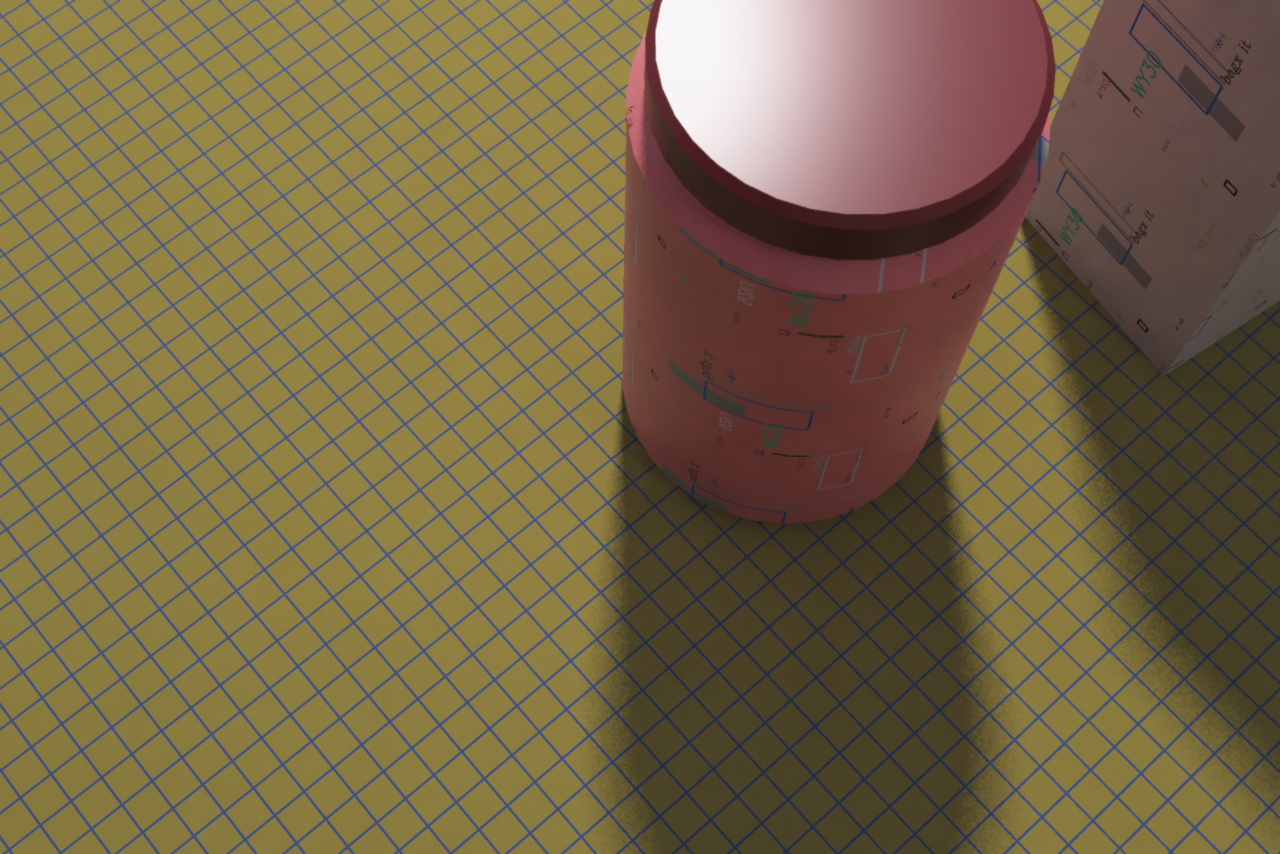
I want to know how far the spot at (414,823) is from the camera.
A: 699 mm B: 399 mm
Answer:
B: 399 mm
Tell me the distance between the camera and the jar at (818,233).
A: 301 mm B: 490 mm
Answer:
A: 301 mm
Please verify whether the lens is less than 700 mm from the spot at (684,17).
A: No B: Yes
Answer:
B: Yes
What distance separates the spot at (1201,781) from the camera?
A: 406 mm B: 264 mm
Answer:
A: 406 mm
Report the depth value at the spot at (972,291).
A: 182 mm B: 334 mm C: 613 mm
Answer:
B: 334 mm
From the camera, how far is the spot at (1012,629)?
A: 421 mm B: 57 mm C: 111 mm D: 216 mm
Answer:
A: 421 mm
